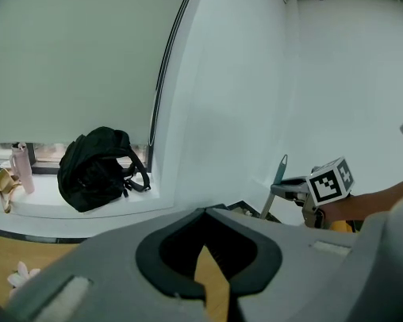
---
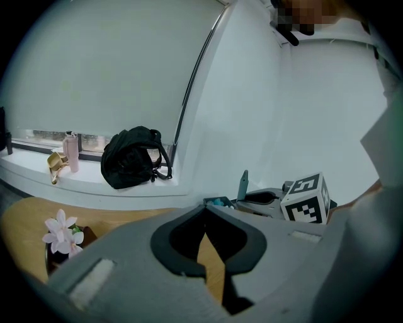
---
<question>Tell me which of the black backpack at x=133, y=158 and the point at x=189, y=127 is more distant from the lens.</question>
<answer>point at x=189, y=127</answer>
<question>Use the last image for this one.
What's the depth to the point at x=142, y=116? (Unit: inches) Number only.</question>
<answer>23.0</answer>
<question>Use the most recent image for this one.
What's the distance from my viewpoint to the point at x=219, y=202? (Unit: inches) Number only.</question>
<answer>30.7</answer>
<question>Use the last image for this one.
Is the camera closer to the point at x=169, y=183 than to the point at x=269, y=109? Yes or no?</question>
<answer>yes</answer>
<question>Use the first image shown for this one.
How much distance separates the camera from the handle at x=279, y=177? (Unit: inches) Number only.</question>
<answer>11.8</answer>
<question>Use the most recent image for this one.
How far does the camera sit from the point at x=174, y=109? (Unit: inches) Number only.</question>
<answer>26.9</answer>
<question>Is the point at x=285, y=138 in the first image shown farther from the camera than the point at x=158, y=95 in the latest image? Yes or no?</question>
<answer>yes</answer>
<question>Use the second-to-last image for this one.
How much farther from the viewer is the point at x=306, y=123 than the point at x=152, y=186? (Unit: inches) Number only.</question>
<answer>4.6</answer>
